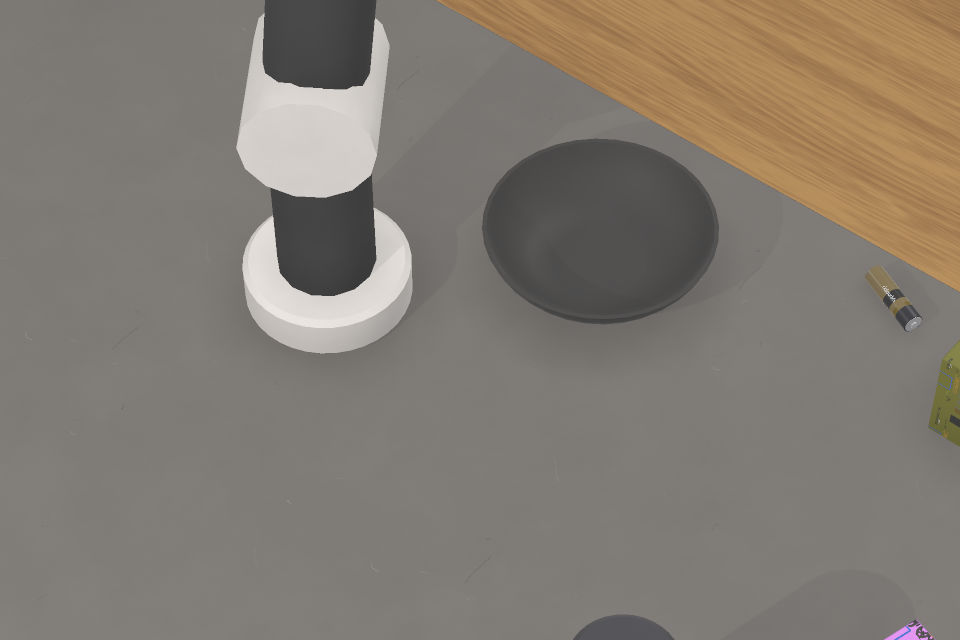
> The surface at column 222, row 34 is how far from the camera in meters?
2.01
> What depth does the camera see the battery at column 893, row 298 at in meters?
1.84
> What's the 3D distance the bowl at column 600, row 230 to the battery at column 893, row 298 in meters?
0.21
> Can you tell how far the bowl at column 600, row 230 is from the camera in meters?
1.89
